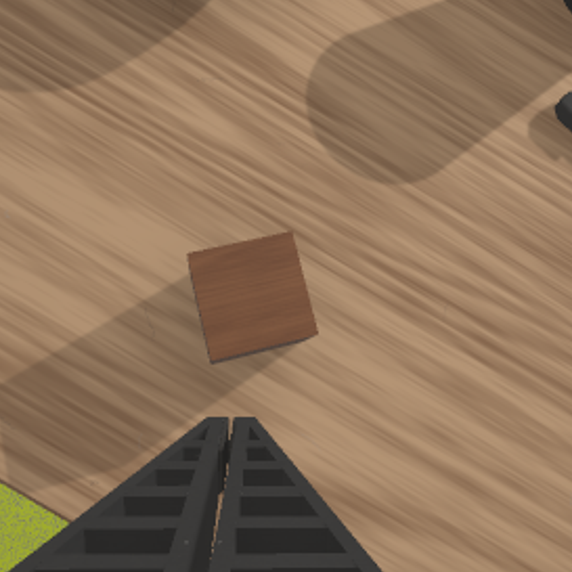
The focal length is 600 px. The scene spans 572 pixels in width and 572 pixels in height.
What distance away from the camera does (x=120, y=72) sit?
301 mm

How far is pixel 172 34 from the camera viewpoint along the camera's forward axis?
308 millimetres

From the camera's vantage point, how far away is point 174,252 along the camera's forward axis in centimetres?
29.0

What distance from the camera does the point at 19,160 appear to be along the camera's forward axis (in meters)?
0.29

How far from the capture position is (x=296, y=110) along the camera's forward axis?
310 mm

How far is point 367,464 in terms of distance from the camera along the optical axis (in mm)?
285
